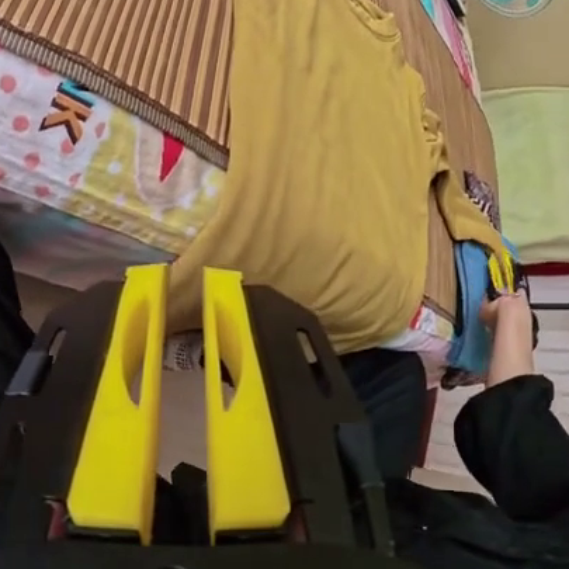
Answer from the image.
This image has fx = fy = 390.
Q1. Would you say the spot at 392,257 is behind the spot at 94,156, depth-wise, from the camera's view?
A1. yes

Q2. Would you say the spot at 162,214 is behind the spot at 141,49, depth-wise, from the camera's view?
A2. yes

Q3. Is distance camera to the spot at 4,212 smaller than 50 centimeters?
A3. yes

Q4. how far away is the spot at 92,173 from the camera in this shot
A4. 23.4 centimeters

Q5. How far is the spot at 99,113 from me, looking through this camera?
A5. 22.1 centimeters

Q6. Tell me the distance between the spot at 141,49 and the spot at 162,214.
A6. 12.4 centimeters

